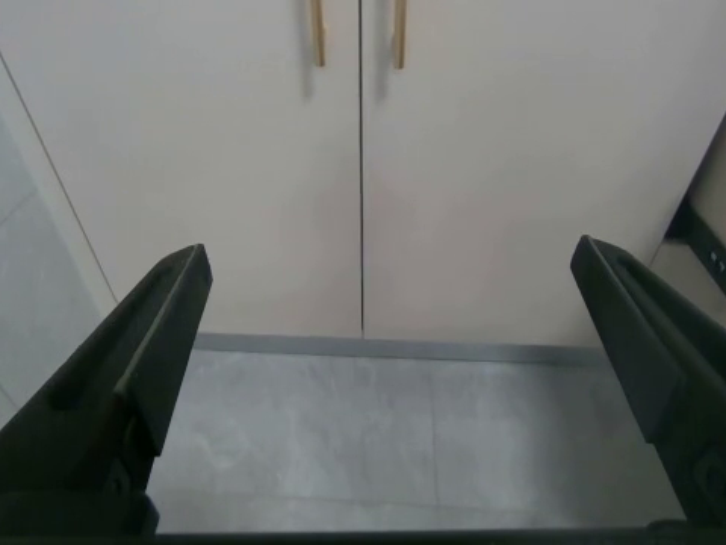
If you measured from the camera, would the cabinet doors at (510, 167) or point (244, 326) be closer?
the cabinet doors at (510, 167)
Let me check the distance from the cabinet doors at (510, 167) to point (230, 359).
60.9 cm
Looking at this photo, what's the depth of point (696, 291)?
68.6 cm
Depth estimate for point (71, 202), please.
65.9 cm
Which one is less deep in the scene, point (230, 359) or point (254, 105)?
point (254, 105)
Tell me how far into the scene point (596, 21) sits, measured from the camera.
48.3 cm
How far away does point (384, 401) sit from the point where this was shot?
85.2 cm
